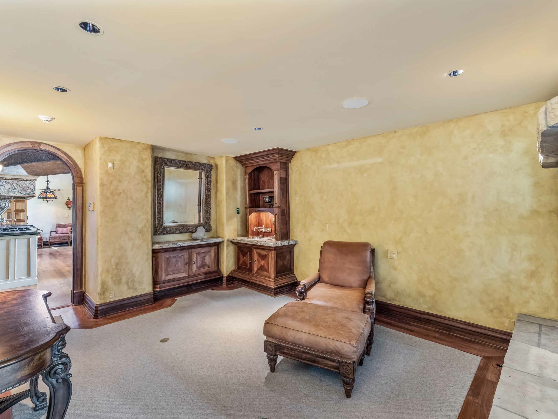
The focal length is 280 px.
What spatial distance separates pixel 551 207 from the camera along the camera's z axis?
2676mm

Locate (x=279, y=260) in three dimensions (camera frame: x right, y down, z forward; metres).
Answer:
(0.00, 0.88, 4.75)

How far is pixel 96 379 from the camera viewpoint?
2.37 metres

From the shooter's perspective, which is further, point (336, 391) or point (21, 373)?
point (336, 391)

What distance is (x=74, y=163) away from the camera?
13.9ft

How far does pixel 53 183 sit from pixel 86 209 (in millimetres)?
10097

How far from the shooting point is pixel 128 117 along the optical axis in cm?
299

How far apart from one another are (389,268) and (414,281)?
1.13ft

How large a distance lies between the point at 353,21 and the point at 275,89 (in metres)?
0.96

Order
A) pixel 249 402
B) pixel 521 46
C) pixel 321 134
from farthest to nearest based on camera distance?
pixel 321 134 → pixel 249 402 → pixel 521 46

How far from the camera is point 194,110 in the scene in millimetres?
2831

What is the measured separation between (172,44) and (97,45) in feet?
1.49

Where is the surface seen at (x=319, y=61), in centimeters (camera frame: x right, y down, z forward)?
(28, -102, 192)

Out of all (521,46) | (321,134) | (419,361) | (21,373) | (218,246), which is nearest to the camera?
(21,373)

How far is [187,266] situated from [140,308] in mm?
1001

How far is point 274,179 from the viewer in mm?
4937

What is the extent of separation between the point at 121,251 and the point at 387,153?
13.1ft

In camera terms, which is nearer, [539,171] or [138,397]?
[138,397]

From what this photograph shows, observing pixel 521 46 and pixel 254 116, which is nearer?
pixel 521 46

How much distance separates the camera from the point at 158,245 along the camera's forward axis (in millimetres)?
4511

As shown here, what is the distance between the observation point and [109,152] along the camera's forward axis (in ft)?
12.7

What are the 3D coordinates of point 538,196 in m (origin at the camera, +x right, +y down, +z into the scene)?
(2.54, -0.12, 2.74)

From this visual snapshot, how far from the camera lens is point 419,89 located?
2372mm
